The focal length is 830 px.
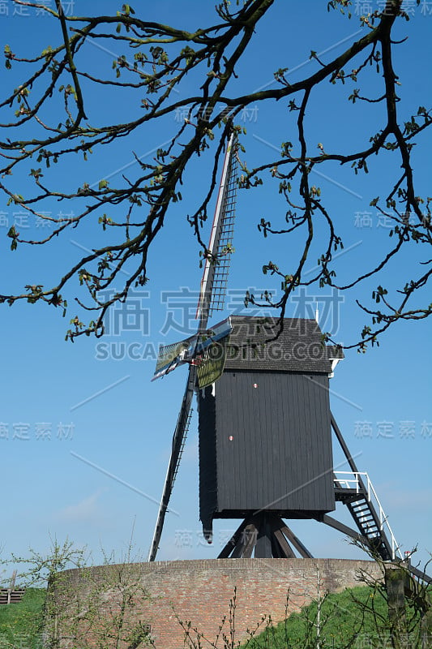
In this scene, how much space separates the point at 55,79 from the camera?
5.23 metres

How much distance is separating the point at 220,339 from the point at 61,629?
8.34 m

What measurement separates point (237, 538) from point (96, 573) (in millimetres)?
3804

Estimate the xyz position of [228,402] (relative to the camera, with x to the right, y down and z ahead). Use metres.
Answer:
(0.31, 2.02, 21.52)

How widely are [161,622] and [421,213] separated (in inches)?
586

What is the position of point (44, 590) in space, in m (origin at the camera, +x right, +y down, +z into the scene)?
(-4.05, 6.31, 19.73)

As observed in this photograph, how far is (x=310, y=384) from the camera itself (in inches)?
872

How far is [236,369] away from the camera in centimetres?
2175

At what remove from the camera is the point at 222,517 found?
2197 centimetres

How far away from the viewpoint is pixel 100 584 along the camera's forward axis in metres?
19.9

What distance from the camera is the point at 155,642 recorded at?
18844 millimetres

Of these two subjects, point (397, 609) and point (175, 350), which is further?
point (175, 350)

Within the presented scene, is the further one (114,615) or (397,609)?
(114,615)

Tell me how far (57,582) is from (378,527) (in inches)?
326

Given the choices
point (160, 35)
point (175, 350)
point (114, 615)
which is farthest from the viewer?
point (175, 350)

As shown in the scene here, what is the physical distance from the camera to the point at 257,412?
2159 centimetres

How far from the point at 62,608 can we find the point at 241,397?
671cm

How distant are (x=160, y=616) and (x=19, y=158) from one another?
617 inches

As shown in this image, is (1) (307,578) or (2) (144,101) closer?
(2) (144,101)

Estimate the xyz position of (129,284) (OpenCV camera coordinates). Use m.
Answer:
(-0.61, -0.28, 5.91)

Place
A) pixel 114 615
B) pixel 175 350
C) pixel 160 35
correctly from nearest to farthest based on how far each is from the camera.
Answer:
pixel 160 35 < pixel 114 615 < pixel 175 350

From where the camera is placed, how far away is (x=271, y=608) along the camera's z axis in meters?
19.1

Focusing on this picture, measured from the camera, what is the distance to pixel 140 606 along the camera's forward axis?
63.0 feet
